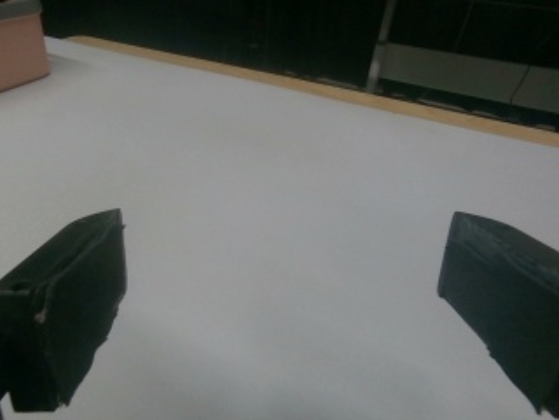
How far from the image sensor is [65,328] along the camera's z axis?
62 millimetres

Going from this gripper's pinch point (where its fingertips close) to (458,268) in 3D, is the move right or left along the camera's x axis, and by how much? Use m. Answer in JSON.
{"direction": "right", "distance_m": 0.041}

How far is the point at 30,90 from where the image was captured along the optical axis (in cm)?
41.9

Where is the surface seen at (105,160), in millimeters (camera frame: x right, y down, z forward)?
(-151, -43, 315)

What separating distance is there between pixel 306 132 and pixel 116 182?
19.2 cm

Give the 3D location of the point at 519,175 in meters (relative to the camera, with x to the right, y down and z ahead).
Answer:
(0.208, -0.030, 0.351)

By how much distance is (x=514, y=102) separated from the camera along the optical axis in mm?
1591

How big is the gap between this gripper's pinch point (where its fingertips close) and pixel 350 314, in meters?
0.121

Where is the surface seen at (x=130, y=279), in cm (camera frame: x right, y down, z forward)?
(-8.9, 4.1, 21.7)

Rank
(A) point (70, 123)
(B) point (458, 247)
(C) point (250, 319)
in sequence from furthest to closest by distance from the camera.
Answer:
1. (A) point (70, 123)
2. (C) point (250, 319)
3. (B) point (458, 247)

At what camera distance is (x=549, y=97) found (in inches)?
60.30

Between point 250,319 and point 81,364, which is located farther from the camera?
point 250,319

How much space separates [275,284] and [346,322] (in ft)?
0.149

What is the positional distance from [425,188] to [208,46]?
61.16 inches

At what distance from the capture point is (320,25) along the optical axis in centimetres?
174.0

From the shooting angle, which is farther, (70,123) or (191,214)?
(70,123)

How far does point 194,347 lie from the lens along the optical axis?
0.618 feet

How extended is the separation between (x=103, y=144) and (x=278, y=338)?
0.248 m

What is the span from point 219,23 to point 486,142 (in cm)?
147.3

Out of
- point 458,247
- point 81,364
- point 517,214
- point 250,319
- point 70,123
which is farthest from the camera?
point 70,123

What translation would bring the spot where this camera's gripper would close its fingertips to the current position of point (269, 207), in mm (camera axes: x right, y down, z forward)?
(-6, -8, 171)

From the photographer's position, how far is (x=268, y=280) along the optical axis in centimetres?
22.7

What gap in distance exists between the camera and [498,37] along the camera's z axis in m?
1.511

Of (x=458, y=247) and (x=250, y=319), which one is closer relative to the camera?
(x=458, y=247)

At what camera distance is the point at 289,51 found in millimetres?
1825

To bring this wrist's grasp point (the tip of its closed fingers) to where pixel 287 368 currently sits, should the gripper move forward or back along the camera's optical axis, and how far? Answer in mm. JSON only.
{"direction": "forward", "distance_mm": 72}

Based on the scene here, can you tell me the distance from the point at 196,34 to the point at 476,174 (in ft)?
4.979
